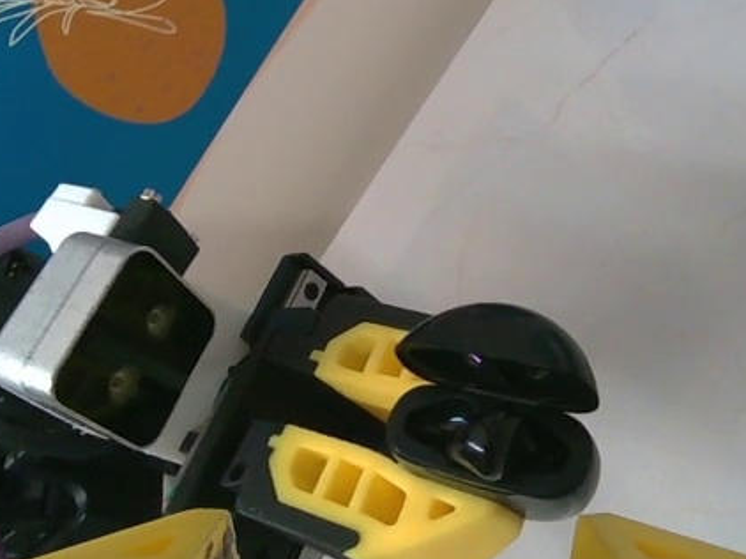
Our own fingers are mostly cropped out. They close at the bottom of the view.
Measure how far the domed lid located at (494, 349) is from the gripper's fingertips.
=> 0.062 m.
